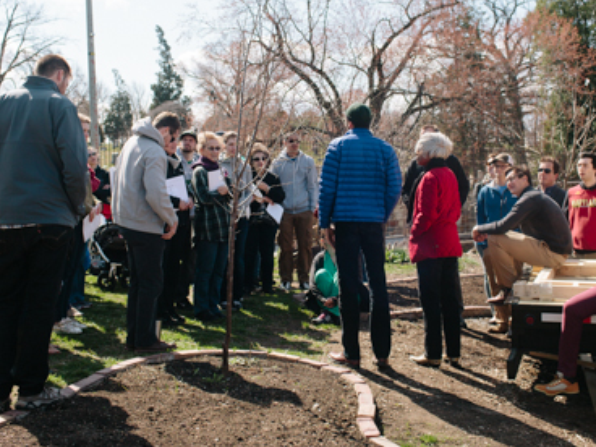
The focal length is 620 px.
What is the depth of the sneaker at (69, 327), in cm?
578.5
